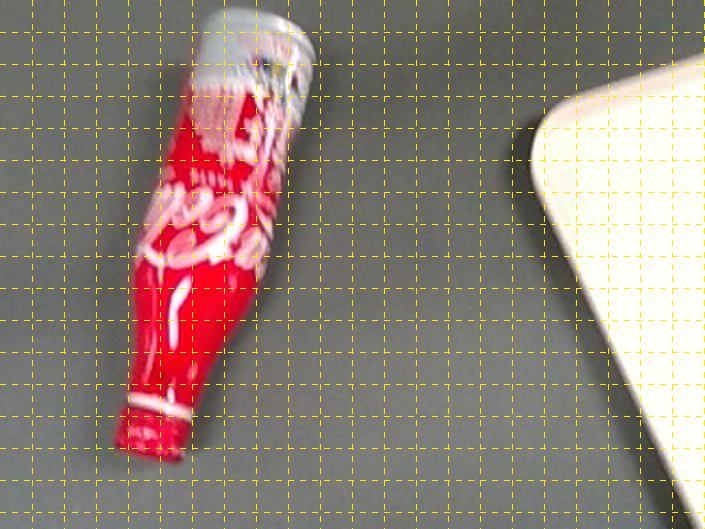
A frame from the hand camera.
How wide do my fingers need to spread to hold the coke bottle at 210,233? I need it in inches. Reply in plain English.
Measured across, the coke bottle at 210,233 comes to 2.0 in.
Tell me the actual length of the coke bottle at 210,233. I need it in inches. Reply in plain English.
Along its longest axis, the coke bottle at 210,233 measures 7.4 in.
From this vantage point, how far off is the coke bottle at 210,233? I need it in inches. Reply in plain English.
The range from the camera to the coke bottle at 210,233 is 12.5 in.
